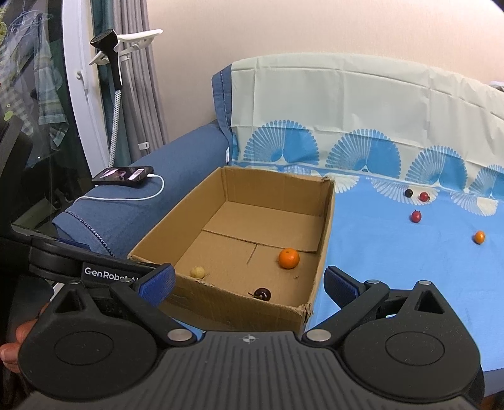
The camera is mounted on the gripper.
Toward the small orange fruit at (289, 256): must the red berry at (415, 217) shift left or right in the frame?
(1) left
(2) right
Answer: 1
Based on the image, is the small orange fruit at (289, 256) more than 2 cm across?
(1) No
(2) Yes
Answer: 2
